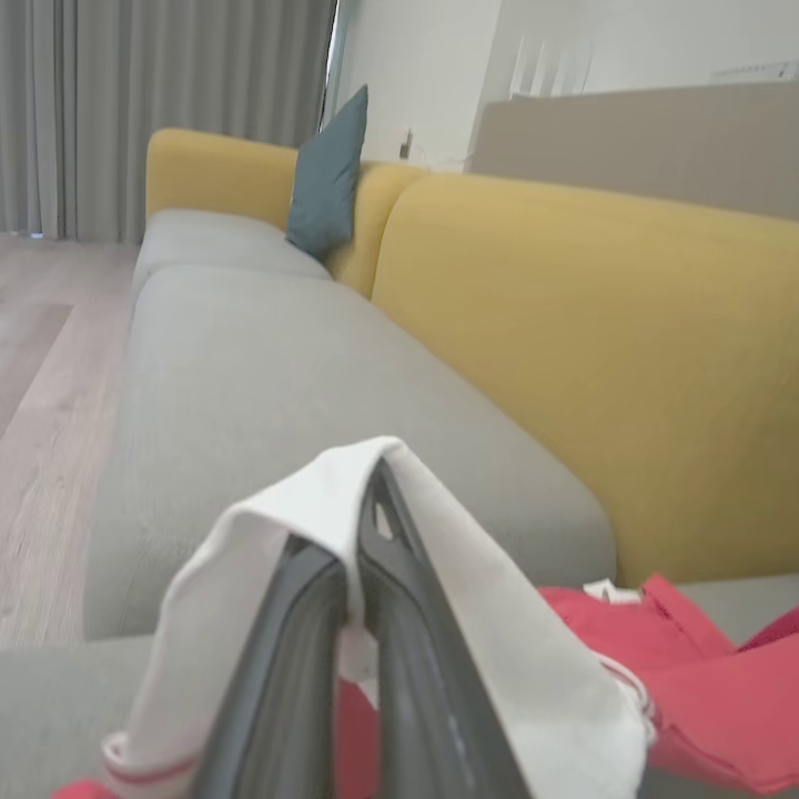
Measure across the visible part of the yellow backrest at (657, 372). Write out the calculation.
Actual size ≈ 47.4 cm
Opposite edges: (623, 577), (685, 206)
Apparent size = √((685 − 623)² + (577 − 206)²) = 376 px
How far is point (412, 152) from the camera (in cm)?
202.4
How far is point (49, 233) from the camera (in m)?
3.044
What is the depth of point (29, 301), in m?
1.976
